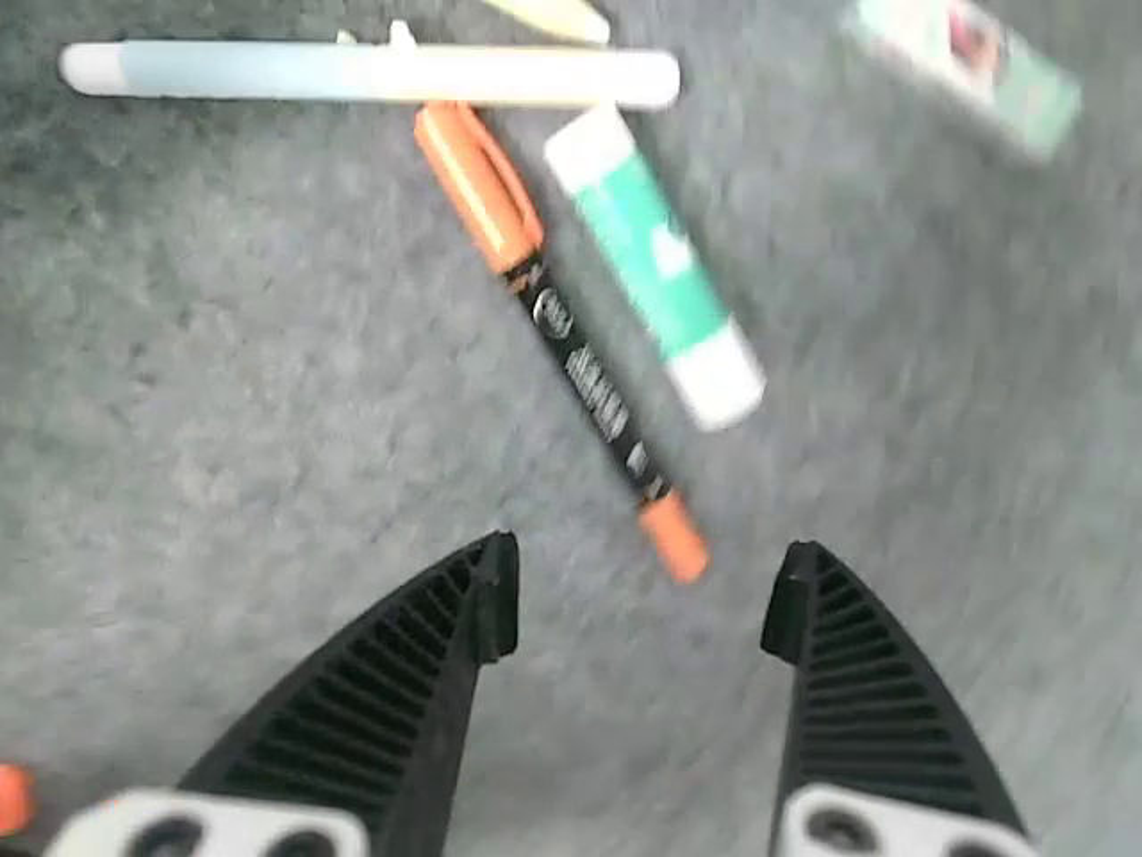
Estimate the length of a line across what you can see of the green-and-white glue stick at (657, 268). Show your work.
Actual size ≈ 2.1 cm
Endpoints: (621, 289), (692, 249)
Apparent size = √((692 - 621)² + (289 - 249)²) = 81 px
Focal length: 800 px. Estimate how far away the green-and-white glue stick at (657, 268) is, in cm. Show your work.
Depth = focal length × actual size / apparent size = 800 × 2.1 / 81 = 20.7 cm
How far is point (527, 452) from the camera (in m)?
0.225
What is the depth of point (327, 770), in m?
0.080
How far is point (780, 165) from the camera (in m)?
0.212
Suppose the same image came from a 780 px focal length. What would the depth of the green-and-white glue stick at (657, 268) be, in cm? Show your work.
Depth = focal length × actual size / apparent size = 780 × 2.1 / 81 = 20.2 cm
